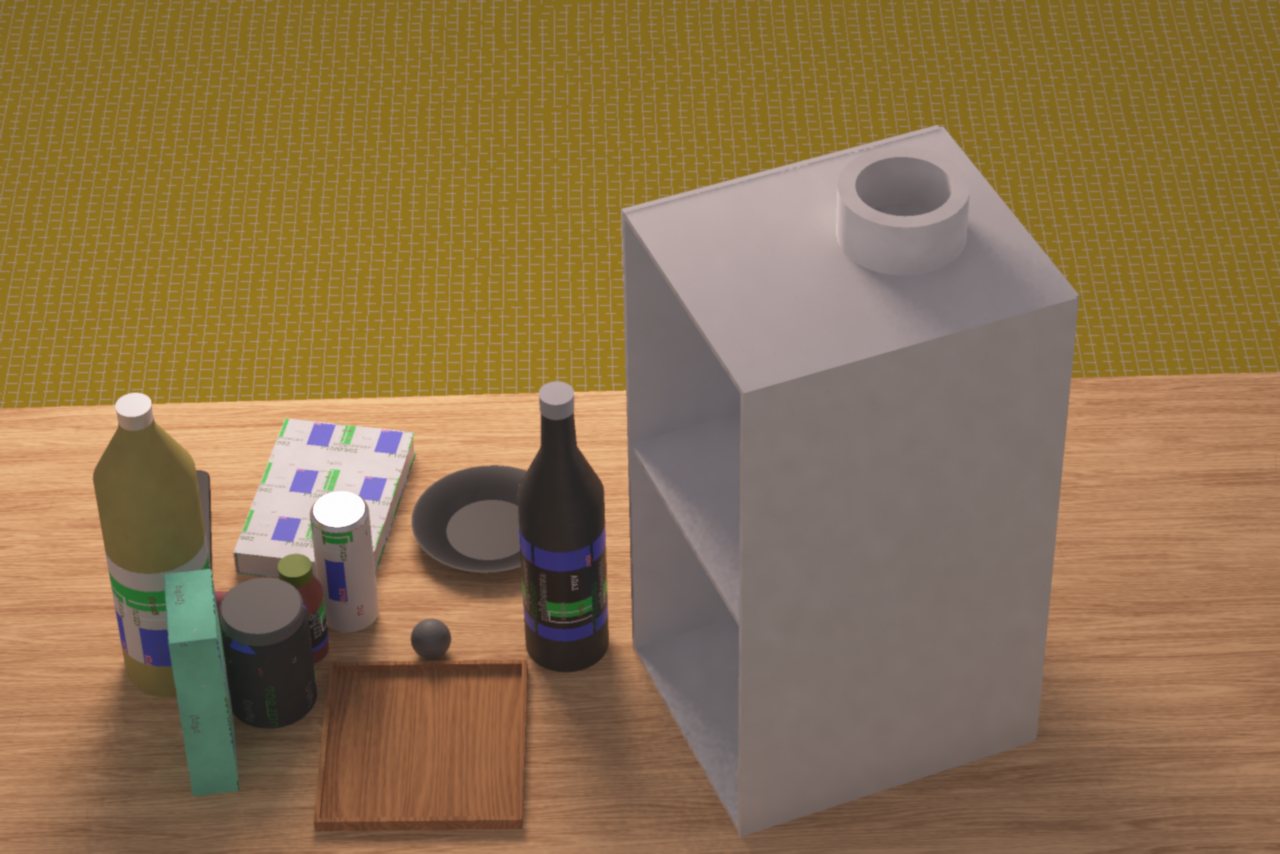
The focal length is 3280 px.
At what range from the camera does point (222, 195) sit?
4686mm

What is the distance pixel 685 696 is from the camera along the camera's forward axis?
9.561ft

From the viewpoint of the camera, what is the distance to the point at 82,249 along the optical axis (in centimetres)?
459.9

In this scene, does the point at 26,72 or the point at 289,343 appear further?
the point at 26,72

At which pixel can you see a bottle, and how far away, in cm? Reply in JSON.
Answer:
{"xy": [147, 535], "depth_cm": 279.7}

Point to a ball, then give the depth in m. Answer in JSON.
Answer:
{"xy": [430, 638], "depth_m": 2.937}

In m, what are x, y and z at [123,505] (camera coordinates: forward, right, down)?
(2.777, -0.438, 0.067)

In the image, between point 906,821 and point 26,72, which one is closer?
point 906,821

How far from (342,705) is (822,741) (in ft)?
1.467

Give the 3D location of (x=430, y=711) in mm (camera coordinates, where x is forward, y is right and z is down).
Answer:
(2909, -186, 253)

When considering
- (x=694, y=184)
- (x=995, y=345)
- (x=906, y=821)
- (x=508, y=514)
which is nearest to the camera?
(x=995, y=345)

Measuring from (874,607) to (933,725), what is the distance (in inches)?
7.02

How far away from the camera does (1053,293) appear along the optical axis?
8.346 ft

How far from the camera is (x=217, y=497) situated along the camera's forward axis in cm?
312.6

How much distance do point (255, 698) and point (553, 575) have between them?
282 mm

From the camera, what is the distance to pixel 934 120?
4.793 meters

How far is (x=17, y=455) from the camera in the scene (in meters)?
3.174

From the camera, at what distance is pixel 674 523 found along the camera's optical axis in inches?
113.27

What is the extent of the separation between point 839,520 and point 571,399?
29.4 cm
